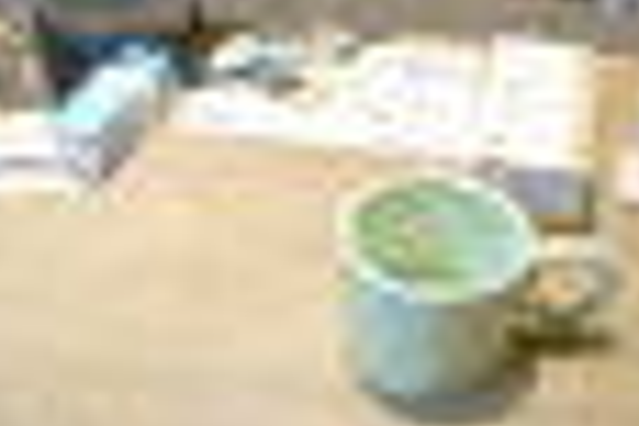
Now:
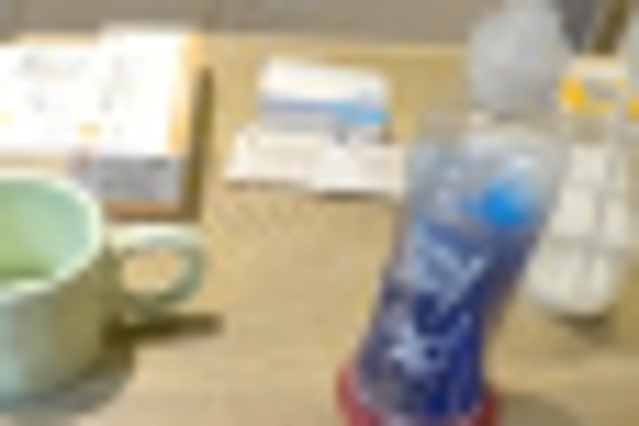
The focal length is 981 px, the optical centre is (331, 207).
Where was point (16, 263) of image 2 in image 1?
[424, 265]
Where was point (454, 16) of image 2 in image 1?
out of view
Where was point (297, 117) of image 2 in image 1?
out of view
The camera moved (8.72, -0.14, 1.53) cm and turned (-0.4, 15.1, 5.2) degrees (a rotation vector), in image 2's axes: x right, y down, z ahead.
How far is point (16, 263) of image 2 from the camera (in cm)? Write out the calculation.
Match in image 1: (424, 265)
Lens distortion: too large to triangulate
Depth ≈ 54.8 cm
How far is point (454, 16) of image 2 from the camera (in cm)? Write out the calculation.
Match in image 1: out of view, so can't triangulate
Depth ≈ 135.6 cm
